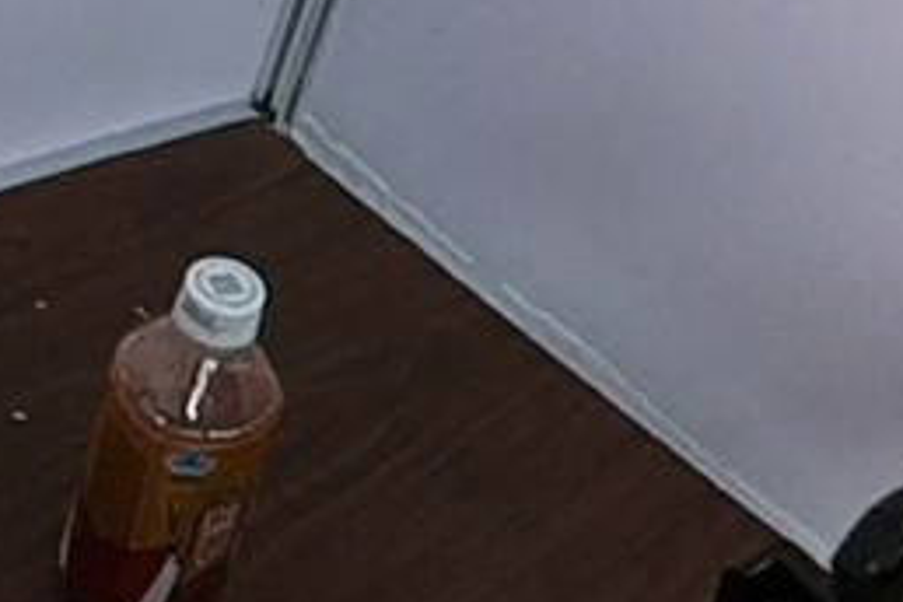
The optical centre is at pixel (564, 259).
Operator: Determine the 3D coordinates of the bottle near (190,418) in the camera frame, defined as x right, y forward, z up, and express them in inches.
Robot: (-5.4, 16.1, -2.2)
